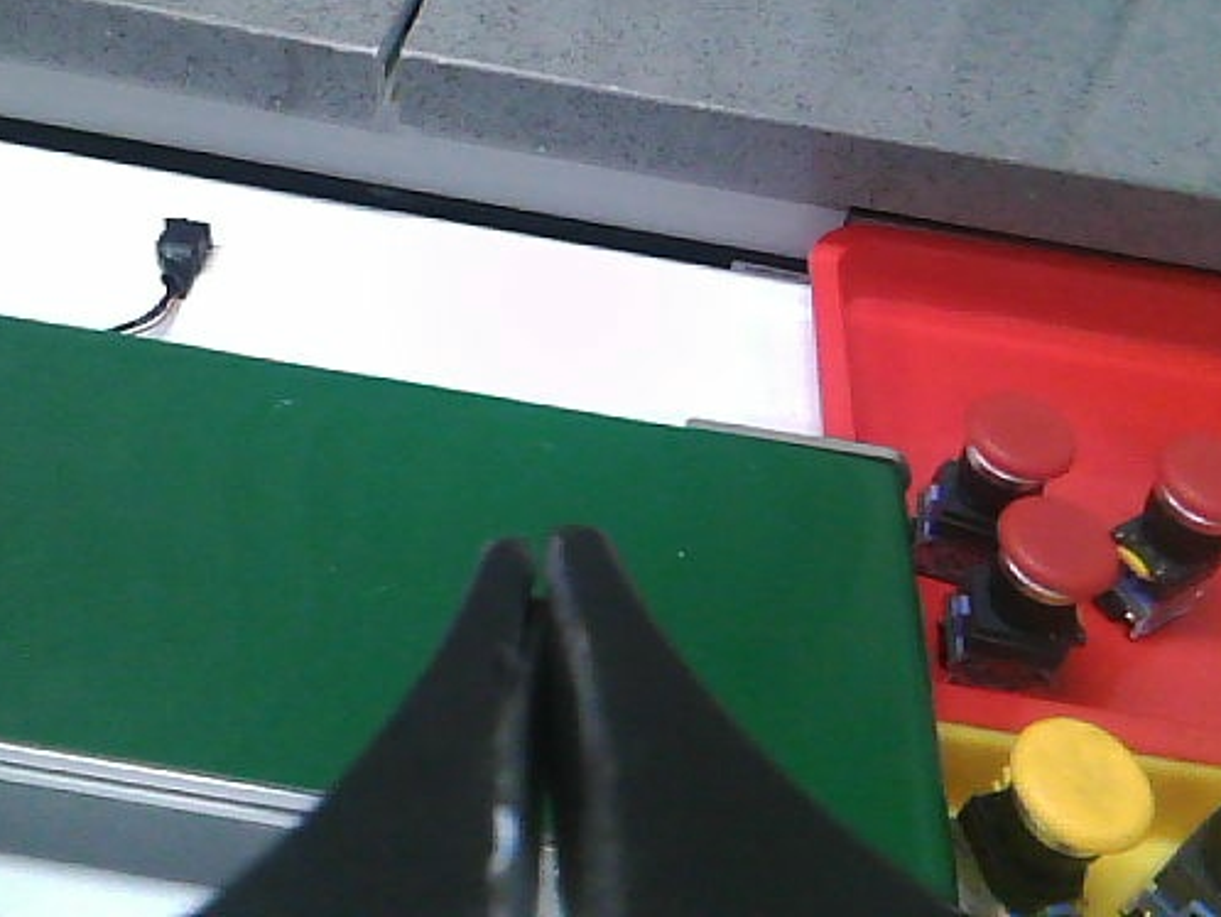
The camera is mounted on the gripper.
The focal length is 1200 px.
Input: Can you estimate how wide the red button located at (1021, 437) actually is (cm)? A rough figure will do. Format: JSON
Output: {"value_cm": 4}
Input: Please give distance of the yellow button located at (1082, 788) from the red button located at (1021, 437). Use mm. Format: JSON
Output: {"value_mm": 124}
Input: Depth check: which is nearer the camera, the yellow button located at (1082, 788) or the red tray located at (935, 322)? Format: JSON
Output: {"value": "yellow button"}
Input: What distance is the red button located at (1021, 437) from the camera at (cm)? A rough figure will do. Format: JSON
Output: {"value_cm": 41}
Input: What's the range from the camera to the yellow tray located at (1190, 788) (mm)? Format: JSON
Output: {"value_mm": 375}
